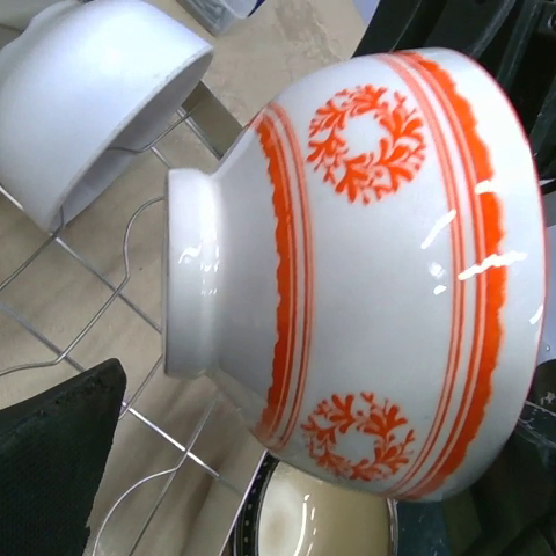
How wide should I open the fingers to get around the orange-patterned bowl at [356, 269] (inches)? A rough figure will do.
Close to 3 in.
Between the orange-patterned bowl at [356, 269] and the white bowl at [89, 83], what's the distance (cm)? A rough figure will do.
It's about 14 cm.
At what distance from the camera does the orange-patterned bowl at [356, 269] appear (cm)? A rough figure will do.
Close to 8 cm.
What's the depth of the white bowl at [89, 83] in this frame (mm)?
It's roughly 177 mm from the lens.
